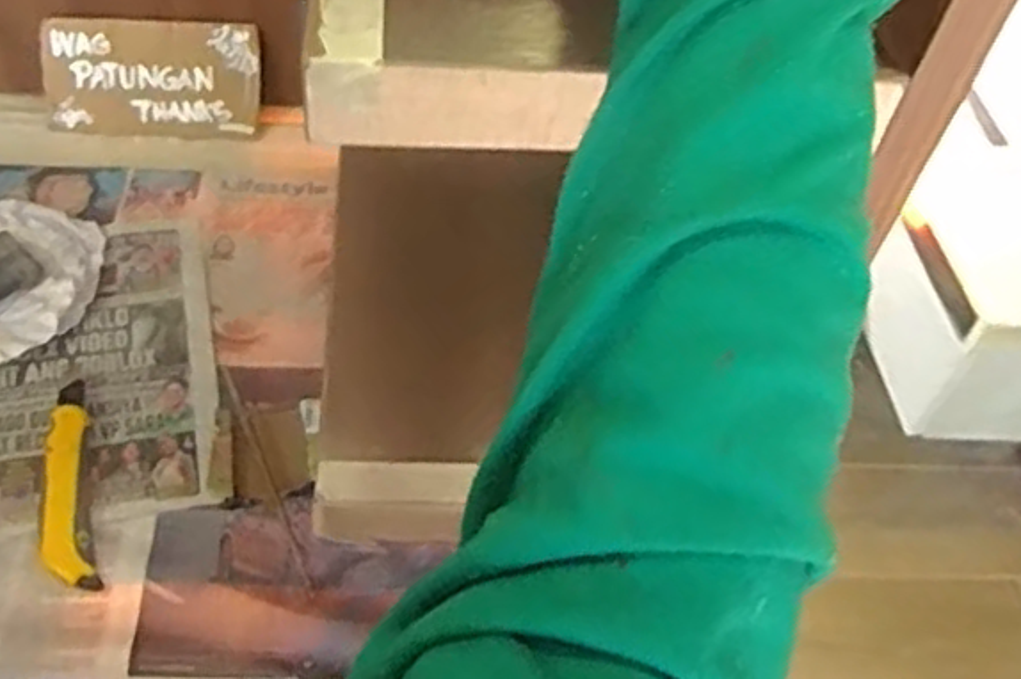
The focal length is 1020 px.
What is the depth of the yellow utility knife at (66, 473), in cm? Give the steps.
Opposite edges: (69, 382), (85, 591)
Real size across the line of sight ≈ 16.0 cm
Apparent size = sqrt((85 - 69)^2 + (591 - 382)^2) = 210 px
Depth = focal length * real size / apparent size = 1020 * 16.0 / 210 = 77.7 cm
